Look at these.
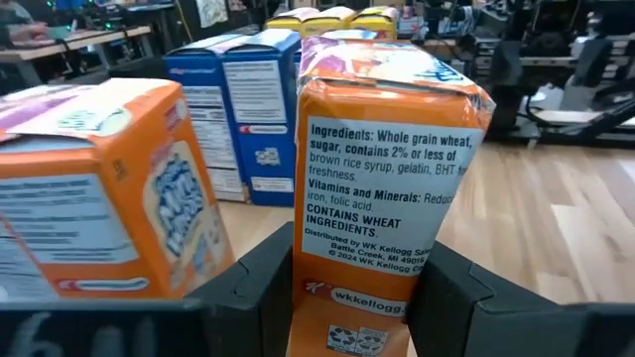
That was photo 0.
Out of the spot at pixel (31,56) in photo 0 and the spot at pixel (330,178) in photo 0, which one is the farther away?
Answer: The spot at pixel (31,56) in photo 0.
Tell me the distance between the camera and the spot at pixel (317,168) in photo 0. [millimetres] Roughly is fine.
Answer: 68mm.
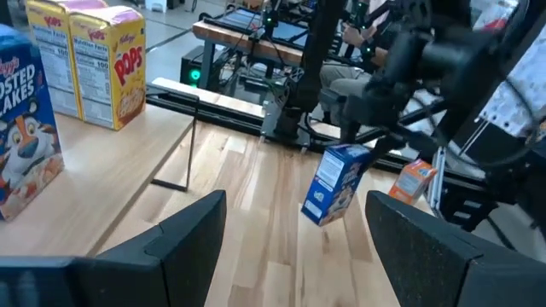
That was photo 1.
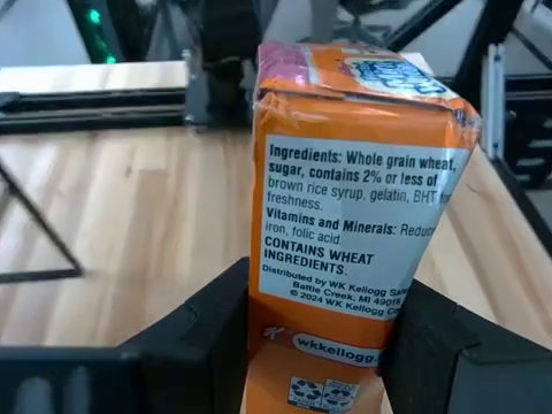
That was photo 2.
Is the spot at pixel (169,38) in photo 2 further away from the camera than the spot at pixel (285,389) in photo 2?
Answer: Yes.
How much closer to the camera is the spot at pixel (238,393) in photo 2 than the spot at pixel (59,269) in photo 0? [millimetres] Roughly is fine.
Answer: 41mm.
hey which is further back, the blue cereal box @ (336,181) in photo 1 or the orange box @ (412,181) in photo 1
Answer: The orange box.
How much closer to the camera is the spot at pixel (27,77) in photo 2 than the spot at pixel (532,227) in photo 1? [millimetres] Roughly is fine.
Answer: 1748mm.
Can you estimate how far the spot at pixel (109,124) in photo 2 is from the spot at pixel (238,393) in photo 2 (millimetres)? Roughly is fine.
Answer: 555mm.
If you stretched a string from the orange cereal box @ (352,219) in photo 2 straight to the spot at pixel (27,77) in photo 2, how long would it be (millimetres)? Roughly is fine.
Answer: 751mm.
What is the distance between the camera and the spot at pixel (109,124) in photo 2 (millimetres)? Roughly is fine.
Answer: 554mm.
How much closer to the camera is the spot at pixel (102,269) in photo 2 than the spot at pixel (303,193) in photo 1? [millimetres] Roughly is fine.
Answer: 157mm.
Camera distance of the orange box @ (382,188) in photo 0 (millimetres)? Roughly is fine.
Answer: 67mm.
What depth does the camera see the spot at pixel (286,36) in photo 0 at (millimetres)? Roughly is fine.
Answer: 228mm.
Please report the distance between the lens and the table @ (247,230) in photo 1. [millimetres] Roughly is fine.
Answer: 449mm.
